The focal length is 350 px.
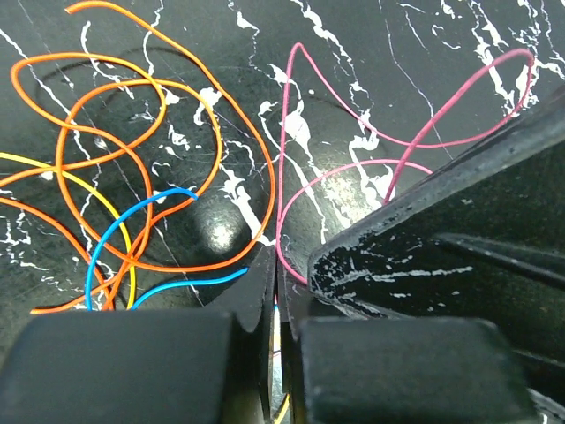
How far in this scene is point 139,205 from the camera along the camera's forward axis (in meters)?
0.160

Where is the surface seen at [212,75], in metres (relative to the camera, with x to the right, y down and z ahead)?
(-0.037, -0.072, 0.176)

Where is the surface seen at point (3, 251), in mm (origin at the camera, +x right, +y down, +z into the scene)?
(-121, 16, 147)

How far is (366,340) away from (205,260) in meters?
0.139

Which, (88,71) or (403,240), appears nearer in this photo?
(403,240)

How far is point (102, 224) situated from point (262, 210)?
76 millimetres

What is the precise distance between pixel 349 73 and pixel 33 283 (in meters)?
0.191

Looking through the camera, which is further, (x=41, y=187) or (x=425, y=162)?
(x=425, y=162)

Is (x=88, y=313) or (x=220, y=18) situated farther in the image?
(x=220, y=18)

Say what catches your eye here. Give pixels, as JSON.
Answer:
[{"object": "pink cable", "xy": [283, 150]}]

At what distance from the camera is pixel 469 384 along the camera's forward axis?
31 millimetres

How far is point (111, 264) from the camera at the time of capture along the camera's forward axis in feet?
0.519

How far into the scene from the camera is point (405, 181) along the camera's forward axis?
204mm

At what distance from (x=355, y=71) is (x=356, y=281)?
0.155 meters

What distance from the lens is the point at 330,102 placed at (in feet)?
0.634

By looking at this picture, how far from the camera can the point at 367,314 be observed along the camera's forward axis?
0.083 m

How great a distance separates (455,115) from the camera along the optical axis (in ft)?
0.710

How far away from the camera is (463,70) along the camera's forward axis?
220mm
